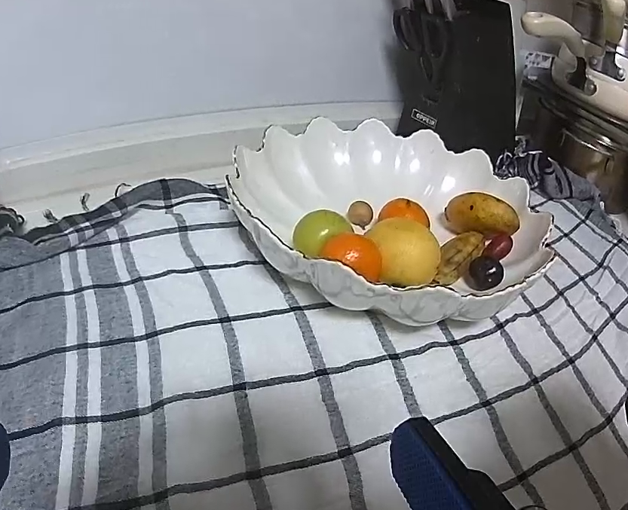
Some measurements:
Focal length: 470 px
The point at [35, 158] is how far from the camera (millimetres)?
426 millimetres.
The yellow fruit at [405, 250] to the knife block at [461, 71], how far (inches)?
10.5 inches.
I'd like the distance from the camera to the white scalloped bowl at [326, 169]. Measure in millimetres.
478 millimetres.
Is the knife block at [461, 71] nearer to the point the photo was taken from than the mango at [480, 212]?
No.
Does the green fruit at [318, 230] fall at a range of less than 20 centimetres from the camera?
No.
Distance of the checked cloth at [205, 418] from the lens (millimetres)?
257 millimetres.
